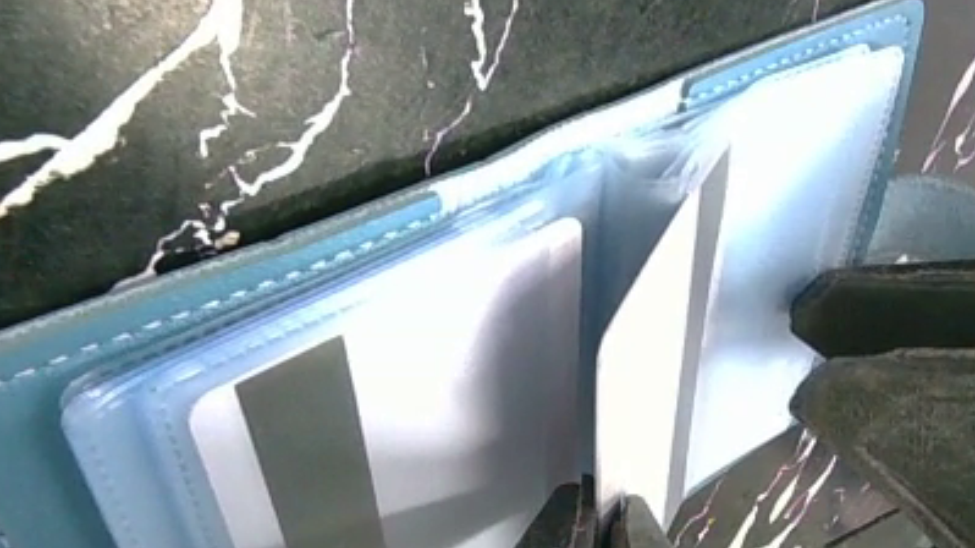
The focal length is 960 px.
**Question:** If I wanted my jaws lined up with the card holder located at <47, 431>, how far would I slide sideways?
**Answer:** 5.5 cm to the left

